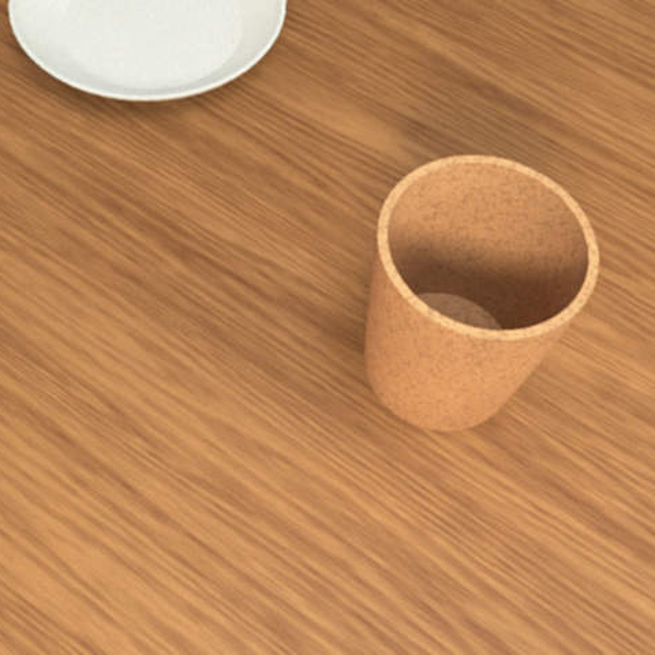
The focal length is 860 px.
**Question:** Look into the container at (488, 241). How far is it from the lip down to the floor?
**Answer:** around 0.102 metres

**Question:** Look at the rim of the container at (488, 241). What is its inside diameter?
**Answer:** around 0.086 metres

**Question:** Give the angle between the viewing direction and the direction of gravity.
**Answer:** around 29 deg

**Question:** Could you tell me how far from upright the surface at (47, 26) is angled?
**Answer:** around 58 deg

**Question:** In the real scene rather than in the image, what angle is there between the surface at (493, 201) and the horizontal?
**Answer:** around 88 deg

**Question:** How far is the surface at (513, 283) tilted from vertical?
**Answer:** around 4 deg

